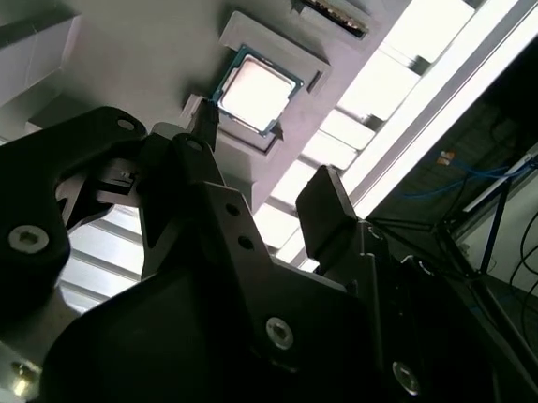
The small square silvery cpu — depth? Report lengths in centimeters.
19.5
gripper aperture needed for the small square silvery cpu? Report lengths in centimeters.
3.5
